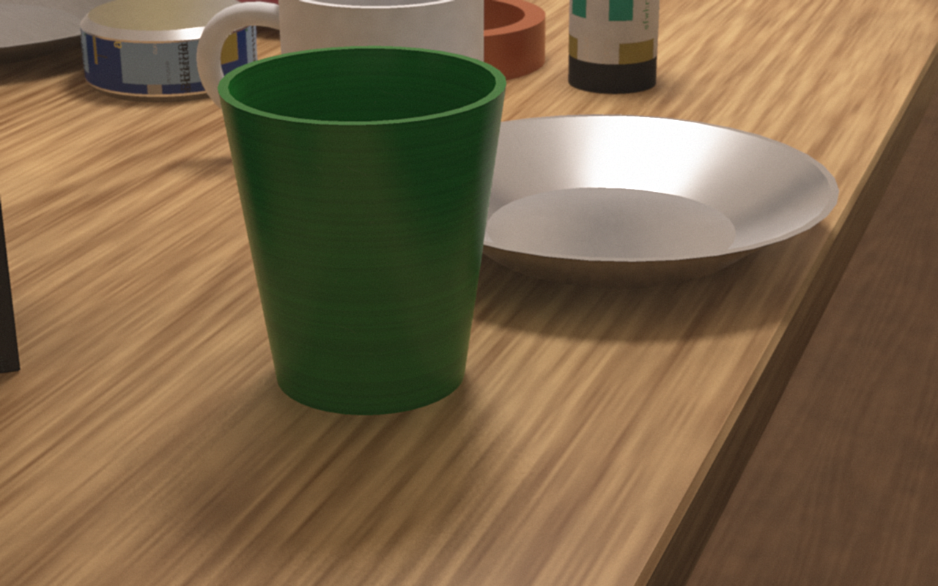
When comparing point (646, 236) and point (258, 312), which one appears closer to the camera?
point (258, 312)

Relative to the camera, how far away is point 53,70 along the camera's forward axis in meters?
0.87

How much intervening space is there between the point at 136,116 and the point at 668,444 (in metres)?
0.39

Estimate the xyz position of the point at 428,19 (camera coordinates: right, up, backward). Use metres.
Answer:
(-0.016, 0.108, -0.679)

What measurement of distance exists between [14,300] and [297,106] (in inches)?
5.29

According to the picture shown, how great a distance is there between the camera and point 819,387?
2.21 m

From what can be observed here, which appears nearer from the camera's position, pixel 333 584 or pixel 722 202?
pixel 333 584

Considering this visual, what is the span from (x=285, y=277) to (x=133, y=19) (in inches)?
14.50

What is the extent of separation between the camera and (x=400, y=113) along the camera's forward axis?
0.55m

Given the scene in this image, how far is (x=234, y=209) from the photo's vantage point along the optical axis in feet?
2.23

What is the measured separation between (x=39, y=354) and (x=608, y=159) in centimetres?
25.7

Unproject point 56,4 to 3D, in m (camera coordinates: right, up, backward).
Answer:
(-0.238, 0.166, -0.985)

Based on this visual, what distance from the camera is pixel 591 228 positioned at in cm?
64.9

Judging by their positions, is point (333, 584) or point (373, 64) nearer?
point (333, 584)

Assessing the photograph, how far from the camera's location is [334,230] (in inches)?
19.00

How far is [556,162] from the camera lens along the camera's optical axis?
2.295ft

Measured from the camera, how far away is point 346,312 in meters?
0.50
